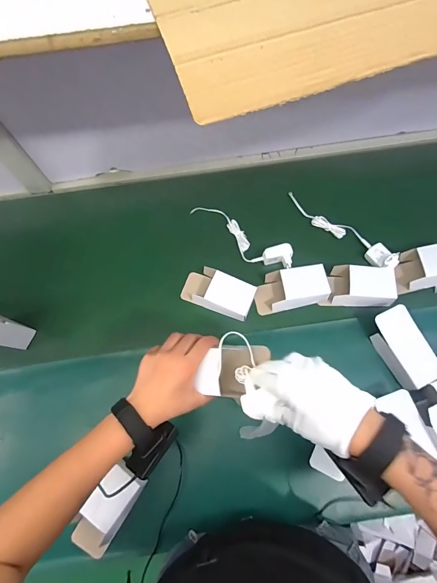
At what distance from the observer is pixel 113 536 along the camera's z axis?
1.866 feet

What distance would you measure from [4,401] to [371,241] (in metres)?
0.808

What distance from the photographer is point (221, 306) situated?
25.68 inches

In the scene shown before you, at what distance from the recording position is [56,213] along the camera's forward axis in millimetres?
689

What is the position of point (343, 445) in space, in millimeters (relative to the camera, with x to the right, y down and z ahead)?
(120, 147, 317)

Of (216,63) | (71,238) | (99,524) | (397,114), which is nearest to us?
(216,63)

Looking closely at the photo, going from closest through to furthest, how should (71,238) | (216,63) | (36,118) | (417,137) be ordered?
(216,63) < (36,118) < (71,238) < (417,137)

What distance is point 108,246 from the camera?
2.489 feet

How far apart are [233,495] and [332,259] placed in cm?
50.7

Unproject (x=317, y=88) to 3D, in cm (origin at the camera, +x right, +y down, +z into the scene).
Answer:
(8.7, -17.8, 29.2)

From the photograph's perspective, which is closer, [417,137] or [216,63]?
[216,63]

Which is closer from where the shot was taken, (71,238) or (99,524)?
(99,524)

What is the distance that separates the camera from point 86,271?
750 millimetres

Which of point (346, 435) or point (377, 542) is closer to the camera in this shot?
point (346, 435)

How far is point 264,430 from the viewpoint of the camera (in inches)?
23.81

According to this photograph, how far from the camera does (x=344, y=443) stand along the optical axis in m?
0.316

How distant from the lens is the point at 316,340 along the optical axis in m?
0.685

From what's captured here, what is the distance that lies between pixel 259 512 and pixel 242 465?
7.9 cm

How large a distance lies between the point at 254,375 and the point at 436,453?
0.368 meters

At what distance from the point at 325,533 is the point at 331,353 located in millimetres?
304

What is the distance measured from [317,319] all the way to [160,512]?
0.460 m

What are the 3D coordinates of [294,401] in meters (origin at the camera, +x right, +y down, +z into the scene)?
(0.079, 0.115, 0.347)

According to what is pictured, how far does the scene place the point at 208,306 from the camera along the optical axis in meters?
0.668
